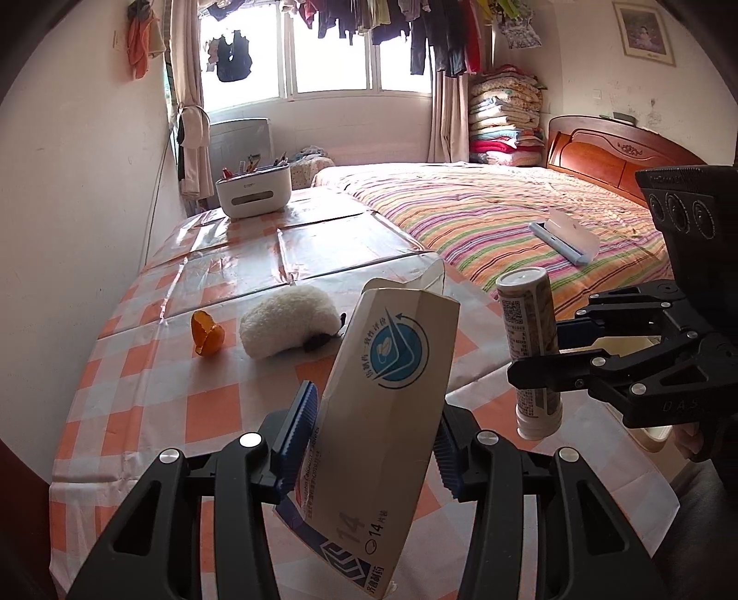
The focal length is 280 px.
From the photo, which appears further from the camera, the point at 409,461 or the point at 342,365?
the point at 342,365

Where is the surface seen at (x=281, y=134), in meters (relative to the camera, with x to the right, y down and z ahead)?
(-0.783, -1.603, 2.087)

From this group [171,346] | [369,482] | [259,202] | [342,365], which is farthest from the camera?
[259,202]

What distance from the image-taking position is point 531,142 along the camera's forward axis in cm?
193.4

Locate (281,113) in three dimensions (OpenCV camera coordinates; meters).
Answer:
(-0.784, -1.781, 1.982)

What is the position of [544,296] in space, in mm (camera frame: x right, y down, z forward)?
(83, -8, 116)

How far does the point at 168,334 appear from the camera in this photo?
0.982 feet

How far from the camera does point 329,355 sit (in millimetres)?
266

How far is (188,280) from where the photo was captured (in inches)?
16.34

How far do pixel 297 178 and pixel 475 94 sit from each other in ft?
6.579

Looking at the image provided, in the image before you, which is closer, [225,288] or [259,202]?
[225,288]

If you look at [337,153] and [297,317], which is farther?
[337,153]

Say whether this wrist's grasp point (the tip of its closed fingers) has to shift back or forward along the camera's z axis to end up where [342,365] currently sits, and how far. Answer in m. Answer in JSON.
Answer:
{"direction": "back", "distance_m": 0.027}

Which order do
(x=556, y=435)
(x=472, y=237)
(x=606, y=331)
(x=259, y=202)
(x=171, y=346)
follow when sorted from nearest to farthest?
(x=606, y=331), (x=556, y=435), (x=171, y=346), (x=472, y=237), (x=259, y=202)

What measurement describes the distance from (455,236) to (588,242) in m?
0.265

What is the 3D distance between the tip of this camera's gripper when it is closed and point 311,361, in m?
0.141

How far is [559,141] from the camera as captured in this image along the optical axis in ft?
5.658

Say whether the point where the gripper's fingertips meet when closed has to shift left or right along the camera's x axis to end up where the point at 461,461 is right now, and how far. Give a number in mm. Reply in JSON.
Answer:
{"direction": "right", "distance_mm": 27}

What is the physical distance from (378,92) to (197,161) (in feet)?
6.137

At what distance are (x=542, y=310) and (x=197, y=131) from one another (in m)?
1.657

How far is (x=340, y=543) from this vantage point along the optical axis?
0.077 m

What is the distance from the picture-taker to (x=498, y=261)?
410 mm

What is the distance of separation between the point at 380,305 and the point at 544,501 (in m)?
0.087

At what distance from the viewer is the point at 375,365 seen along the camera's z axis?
0.310ft

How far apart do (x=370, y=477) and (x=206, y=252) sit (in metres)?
0.576

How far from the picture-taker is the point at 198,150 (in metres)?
1.203

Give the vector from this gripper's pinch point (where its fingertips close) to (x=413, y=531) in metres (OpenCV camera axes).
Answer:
(0.027, 0.099, 0.004)
